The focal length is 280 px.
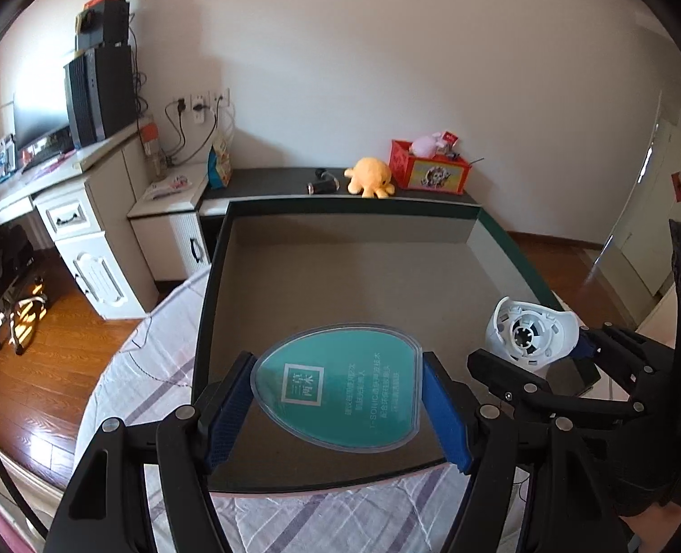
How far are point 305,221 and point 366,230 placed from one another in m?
0.066

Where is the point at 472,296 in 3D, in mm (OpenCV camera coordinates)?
(136, 20, 263)

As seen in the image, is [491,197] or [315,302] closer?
[315,302]

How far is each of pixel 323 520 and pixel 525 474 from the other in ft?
0.506

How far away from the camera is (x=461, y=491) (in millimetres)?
134

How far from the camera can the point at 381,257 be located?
0.952ft

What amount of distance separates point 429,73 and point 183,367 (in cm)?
136.6

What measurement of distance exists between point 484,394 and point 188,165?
1.323 metres

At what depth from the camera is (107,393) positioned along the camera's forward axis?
145 millimetres

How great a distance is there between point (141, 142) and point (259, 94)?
1.748 ft

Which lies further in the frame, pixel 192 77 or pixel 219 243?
pixel 192 77

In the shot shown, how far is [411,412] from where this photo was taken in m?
0.098

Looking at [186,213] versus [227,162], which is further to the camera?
[227,162]

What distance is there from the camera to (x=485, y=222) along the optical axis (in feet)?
0.953

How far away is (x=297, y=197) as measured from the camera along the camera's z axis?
255 millimetres

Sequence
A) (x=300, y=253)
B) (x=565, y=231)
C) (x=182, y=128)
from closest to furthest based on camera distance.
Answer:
(x=300, y=253) → (x=182, y=128) → (x=565, y=231)

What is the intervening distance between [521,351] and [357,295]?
14.8 centimetres

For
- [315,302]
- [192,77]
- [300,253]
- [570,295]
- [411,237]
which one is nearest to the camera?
[315,302]

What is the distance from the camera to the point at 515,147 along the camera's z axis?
1257 mm

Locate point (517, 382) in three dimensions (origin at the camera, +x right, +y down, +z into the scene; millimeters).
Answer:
(88, 51, 110)

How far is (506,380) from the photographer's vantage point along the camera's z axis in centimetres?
11.5

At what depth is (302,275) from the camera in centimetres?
25.7

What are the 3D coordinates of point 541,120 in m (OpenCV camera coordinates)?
(1.195, -0.935, 1.127)
